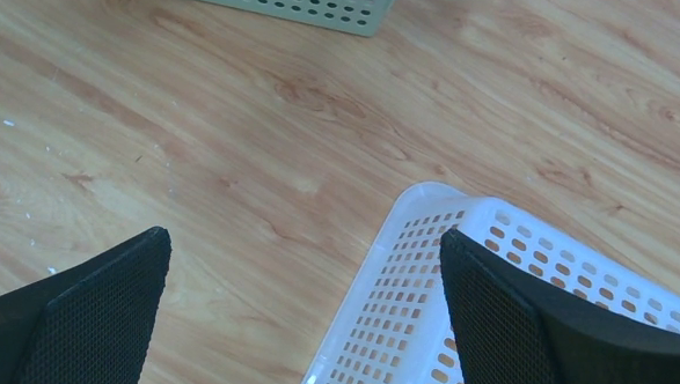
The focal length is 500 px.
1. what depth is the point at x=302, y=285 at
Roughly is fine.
39 cm
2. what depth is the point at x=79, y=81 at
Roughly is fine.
40 cm
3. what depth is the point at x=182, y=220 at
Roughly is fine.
38 cm
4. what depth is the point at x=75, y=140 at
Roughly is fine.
39 cm
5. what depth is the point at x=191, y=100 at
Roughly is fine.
41 cm
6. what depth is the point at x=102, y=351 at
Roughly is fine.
10 cm
